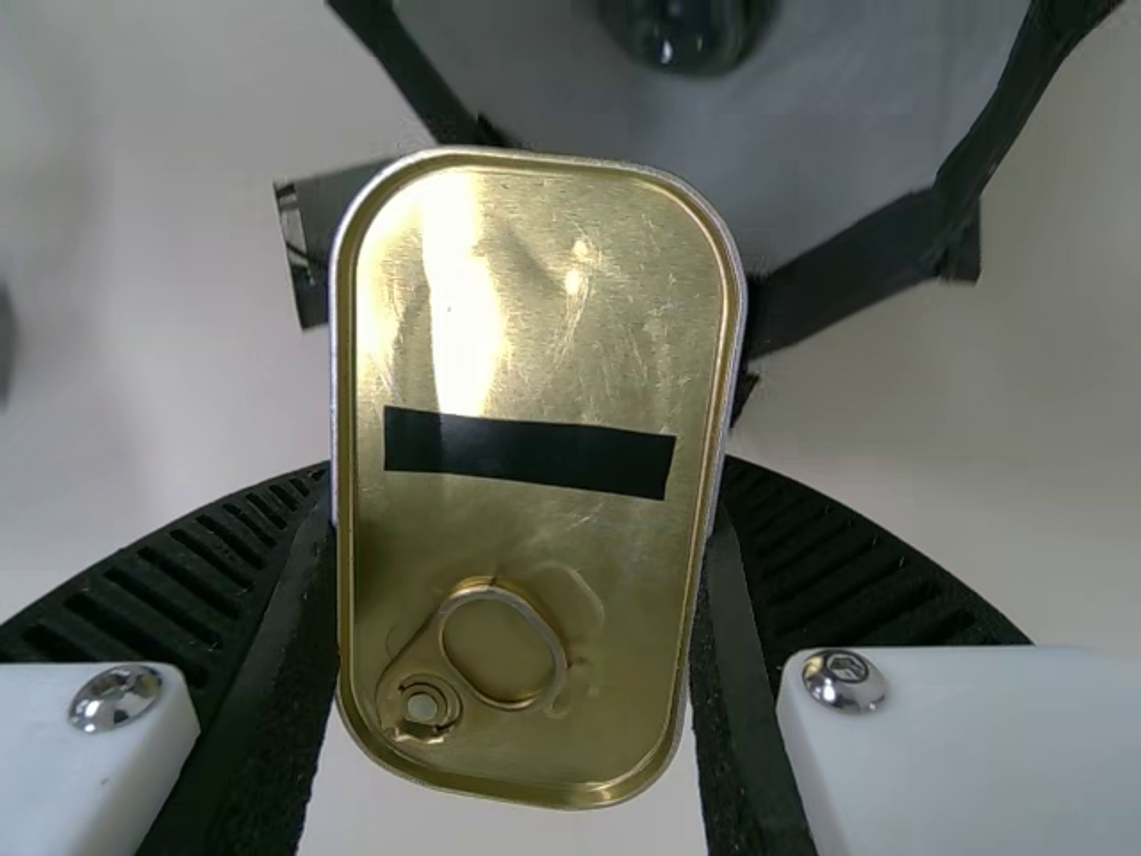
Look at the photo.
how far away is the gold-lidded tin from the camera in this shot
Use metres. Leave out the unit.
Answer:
0.095
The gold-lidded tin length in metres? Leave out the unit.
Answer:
0.093
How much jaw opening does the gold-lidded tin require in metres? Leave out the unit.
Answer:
0.053
